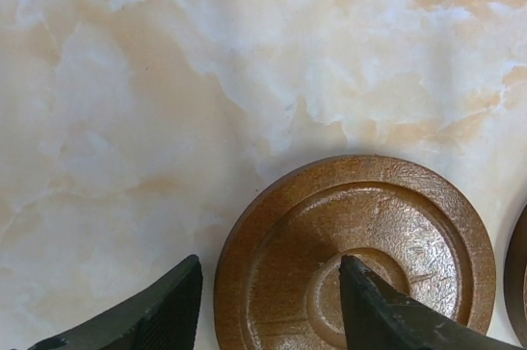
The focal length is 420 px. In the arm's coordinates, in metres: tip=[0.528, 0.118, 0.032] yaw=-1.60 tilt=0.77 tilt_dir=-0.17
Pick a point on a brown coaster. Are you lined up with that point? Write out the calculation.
Brown coaster: pixel (372, 208)
Going straight down, the gripper lands at: (269, 265)
Error right in the picture ≈ 0.037 m
Error up in the picture ≈ 0.021 m
Picture right, in the arm's axes = (cos(yaw), sin(yaw)) = (cos(-1.60), sin(-1.60)) = (-0.029, -1.000)
Picture up, in the arm's axes = (-sin(yaw), cos(yaw)) = (1.000, -0.029)
Move = error right × picture right + error up × picture up = 0.037 × (-0.029, -1.000) + 0.021 × (1.000, -0.029) = (0.020, -0.038) m
New position = tip + move = (0.528, 0.118) + (0.020, -0.038) = (0.548, 0.080) m
Distance to move = √(0.020² + (-0.038)²) = 0.043 m
Lined up (within 0.02 m)? 0.043 ≥ 0.02, so no
